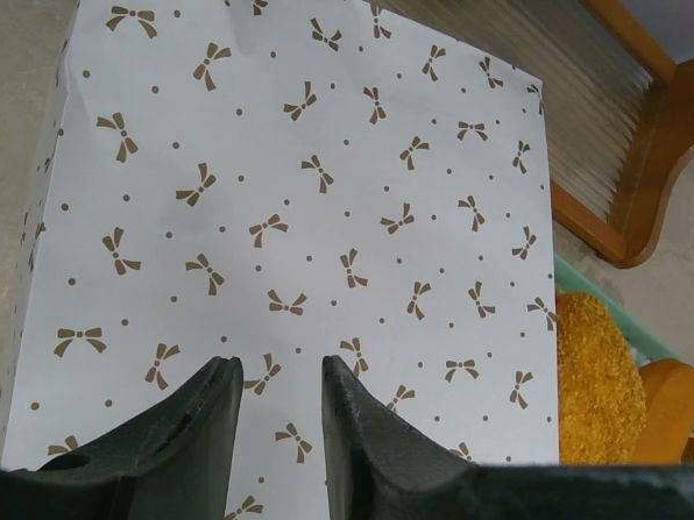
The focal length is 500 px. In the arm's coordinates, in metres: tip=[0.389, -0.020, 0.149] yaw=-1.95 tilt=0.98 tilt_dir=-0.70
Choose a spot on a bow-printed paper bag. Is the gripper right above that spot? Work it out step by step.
Bow-printed paper bag: at (288, 214)
Going straight down, the gripper lands at: (183, 343)
Error right in the picture ≈ 0.030 m
Error up in the picture ≈ 0.059 m
Picture right, in the arm's axes = (cos(yaw), sin(yaw)) = (cos(-1.95), sin(-1.95)) = (-0.370, -0.929)
Picture up, in the arm's axes = (-sin(yaw), cos(yaw)) = (0.929, -0.370)
Move = error right × picture right + error up × picture up = 0.030 × (-0.370, -0.929) + 0.059 × (0.929, -0.370) = (0.044, -0.050) m
Target = tip + move = (0.389, -0.020) + (0.044, -0.050) = (0.433, -0.070) m
Distance to move = √(0.044² + (-0.050)²) = 0.067 m
Lined up (within 0.02 m)? 0.067 ≥ 0.02, so no
